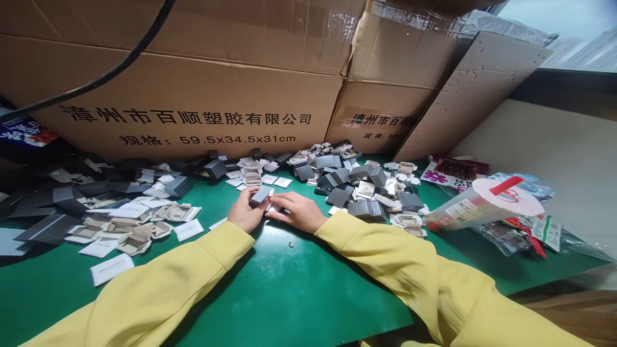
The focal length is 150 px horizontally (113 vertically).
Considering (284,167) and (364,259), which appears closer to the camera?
(364,259)

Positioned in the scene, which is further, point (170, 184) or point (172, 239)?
point (170, 184)

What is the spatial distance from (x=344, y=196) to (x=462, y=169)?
1.666 ft

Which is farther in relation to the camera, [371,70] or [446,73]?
[446,73]

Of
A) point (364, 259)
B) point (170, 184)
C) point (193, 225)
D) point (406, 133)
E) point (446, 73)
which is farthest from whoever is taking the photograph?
point (406, 133)

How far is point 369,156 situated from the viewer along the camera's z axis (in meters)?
0.67

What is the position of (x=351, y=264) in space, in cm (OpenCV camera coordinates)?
(8.1, 22.1, 28.6)

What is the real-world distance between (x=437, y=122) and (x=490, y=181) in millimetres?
344

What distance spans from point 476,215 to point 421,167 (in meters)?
0.37

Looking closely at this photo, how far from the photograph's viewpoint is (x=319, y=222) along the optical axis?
0.971ft

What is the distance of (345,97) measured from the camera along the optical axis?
15.71 inches

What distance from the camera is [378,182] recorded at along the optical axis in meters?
0.37

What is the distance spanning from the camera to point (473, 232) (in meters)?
0.38

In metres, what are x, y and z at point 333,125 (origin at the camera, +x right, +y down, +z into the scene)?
(0.080, -0.201, 0.480)

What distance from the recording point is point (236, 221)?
0.870 ft

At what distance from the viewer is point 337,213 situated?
1.055 feet

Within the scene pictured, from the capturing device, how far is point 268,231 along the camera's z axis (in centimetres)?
31.8

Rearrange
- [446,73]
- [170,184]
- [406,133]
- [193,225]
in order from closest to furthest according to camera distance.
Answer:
[193,225] < [170,184] < [446,73] < [406,133]

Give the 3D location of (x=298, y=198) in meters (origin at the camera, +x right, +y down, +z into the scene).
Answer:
(-0.020, 0.066, 0.312)

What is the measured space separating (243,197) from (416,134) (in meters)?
0.58

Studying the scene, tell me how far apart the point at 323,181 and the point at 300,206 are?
0.500ft

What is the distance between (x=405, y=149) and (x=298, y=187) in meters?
0.44

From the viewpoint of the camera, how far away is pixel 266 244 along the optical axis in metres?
0.30
